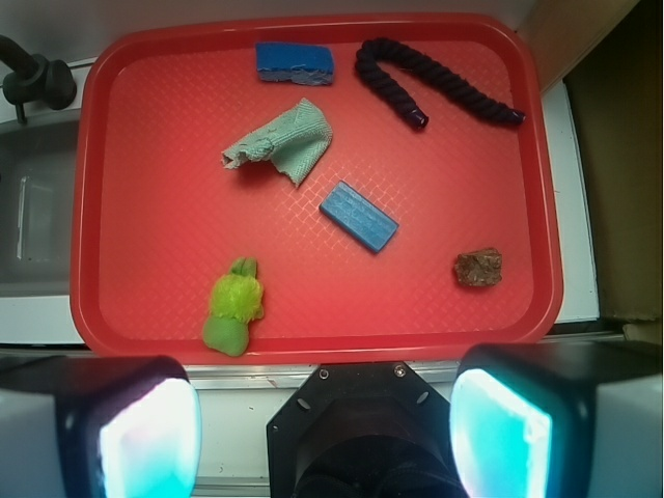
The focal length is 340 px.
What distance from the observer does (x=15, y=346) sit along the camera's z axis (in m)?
0.295

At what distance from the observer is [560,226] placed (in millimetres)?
286

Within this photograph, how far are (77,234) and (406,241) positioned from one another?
0.284m

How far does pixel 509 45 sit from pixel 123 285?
0.406m

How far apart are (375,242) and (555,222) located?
0.150 metres

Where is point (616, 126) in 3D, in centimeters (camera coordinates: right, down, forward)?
(24.3, -10.3, 25.1)

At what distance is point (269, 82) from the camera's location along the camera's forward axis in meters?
0.308

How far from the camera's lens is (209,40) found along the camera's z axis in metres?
0.306

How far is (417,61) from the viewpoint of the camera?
0.294m

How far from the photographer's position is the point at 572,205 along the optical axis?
28.8 centimetres

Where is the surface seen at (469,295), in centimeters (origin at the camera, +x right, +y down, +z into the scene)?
(12.9, 3.4, 28.3)

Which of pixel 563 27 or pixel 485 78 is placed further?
pixel 485 78

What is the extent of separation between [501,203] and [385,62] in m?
0.164

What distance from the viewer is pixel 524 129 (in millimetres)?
288

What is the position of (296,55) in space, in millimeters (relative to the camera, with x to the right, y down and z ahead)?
(-17, -176, 298)

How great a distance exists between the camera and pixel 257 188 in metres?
0.298

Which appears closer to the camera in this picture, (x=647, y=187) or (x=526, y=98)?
(x=647, y=187)

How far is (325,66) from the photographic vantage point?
29.5 cm

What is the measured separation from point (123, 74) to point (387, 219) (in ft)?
0.937

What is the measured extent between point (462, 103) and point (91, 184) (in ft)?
1.111
